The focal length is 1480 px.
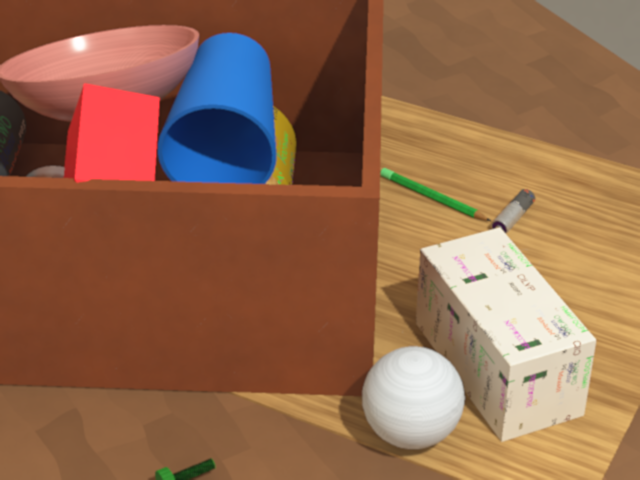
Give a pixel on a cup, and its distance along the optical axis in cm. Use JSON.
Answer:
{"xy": [222, 132], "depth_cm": 109.8}

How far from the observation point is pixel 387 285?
1.111 m

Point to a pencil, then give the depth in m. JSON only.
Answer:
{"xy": [432, 194], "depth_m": 1.191}

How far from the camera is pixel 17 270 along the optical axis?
96.0cm

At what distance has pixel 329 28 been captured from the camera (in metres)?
1.170

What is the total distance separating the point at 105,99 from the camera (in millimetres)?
959

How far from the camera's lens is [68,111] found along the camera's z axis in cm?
103.6

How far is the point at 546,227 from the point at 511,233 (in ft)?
0.097

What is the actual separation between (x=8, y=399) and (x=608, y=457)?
1.338ft

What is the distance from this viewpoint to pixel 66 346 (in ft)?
3.281

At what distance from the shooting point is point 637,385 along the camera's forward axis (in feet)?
3.370

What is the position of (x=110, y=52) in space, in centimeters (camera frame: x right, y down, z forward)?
(-16.2, -14.5, 114.5)

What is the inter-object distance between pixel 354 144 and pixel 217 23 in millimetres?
158

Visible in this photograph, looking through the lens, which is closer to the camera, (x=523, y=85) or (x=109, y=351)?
(x=109, y=351)

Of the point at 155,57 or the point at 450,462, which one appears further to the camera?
the point at 155,57

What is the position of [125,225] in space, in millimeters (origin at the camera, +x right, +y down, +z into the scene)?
(-123, -9, 934)

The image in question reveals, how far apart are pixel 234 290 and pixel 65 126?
342mm

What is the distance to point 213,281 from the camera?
95.9 cm

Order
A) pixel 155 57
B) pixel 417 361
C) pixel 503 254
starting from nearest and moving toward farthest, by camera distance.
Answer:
pixel 417 361 → pixel 503 254 → pixel 155 57
